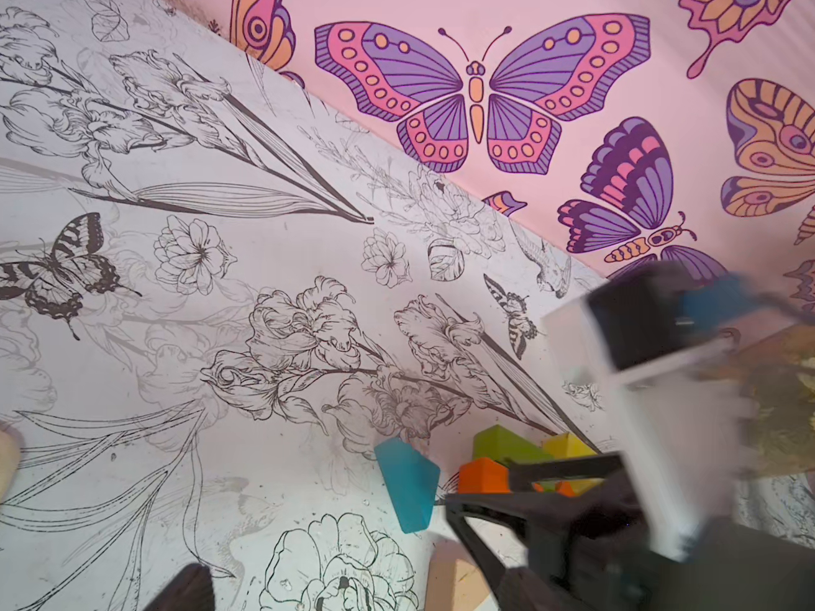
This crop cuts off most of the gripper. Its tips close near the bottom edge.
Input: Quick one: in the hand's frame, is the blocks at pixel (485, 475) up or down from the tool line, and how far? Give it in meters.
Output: 0.125 m down
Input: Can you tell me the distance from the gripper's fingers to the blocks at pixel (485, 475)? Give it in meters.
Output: 0.232 m
